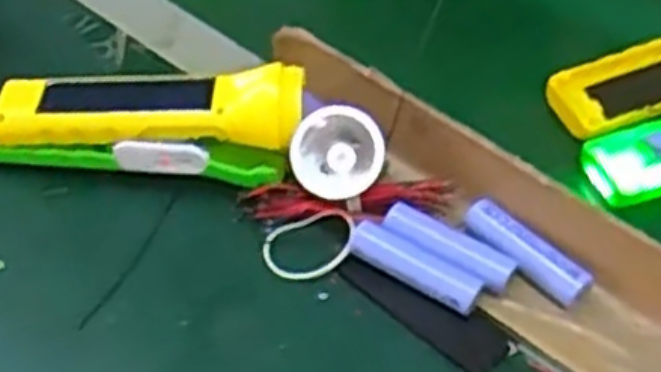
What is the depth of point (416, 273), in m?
0.452
